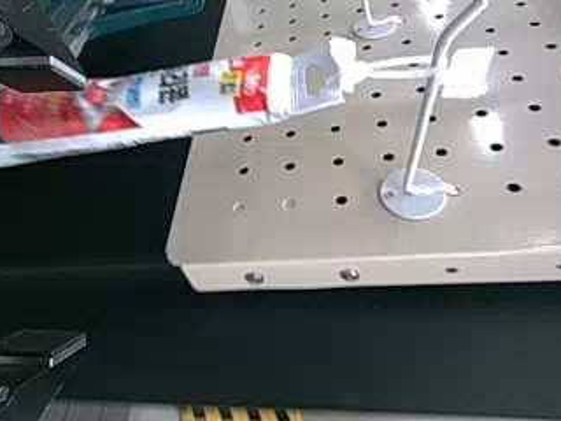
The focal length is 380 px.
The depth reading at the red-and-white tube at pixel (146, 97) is 14 cm.
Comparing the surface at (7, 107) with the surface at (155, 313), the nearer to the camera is the surface at (7, 107).
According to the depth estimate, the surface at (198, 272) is 21 cm from the camera.
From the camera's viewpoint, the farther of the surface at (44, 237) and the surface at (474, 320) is the surface at (44, 237).
